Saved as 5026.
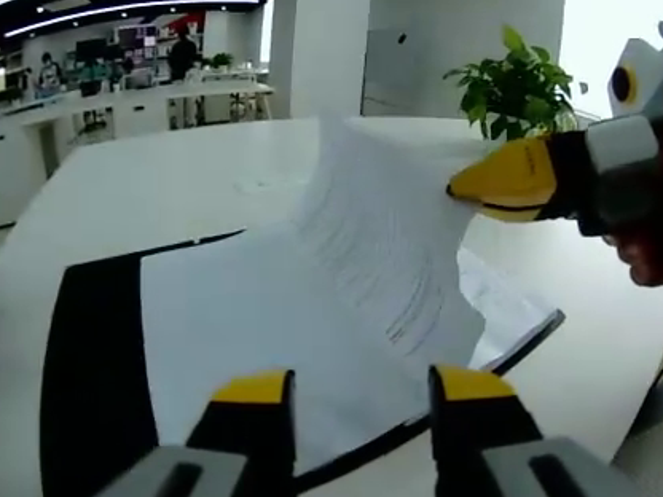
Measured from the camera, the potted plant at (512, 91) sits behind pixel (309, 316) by 42.8 centimeters.
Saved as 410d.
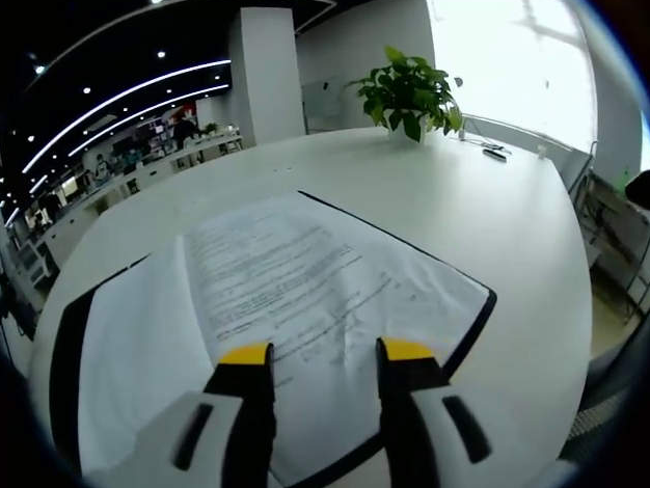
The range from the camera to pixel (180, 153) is 202.0 centimeters.
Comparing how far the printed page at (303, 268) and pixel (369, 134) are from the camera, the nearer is the printed page at (303, 268).
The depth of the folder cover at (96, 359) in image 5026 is 22.9 centimeters.
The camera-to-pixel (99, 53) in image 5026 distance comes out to 362.3 centimeters.
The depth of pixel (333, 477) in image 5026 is 17.6 centimeters.
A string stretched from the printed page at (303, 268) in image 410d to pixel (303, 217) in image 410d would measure 8.9 centimeters.
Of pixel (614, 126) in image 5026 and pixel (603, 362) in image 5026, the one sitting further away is pixel (603, 362) in image 5026.
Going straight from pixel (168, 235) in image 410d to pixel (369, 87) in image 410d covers 76.3 centimeters.
